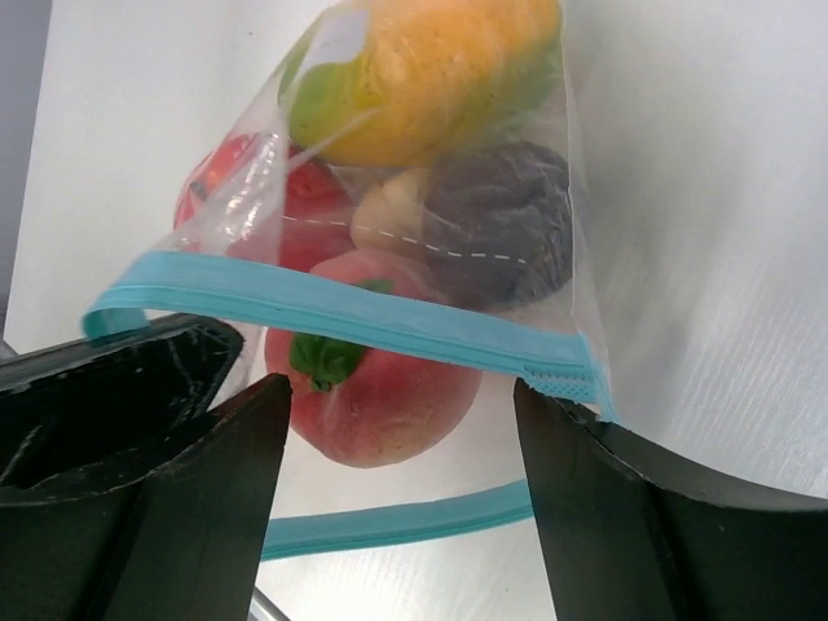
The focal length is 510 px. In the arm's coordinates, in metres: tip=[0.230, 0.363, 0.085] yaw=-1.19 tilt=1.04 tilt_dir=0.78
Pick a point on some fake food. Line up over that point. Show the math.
Fake food: pixel (427, 78)
Going straight down, the gripper lands at: (401, 383)
Error right in the picture ≈ 0.004 m
Error up in the picture ≈ 0.094 m
Picture right, in the arm's axes = (cos(yaw), sin(yaw)) = (cos(-1.19), sin(-1.19)) = (0.372, -0.928)
Picture up, in the arm's axes = (-sin(yaw), cos(yaw)) = (0.928, 0.372)
Move = error right × picture right + error up × picture up = 0.004 × (0.372, -0.928) + 0.094 × (0.928, 0.372) = (0.089, 0.031) m
Target = tip + move = (0.230, 0.363) + (0.089, 0.031) = (0.319, 0.394) m
Distance to move = √(0.089² + 0.031²) = 0.094 m
Already lined up (within 0.02 m)? 0.094 ≥ 0.02, so no
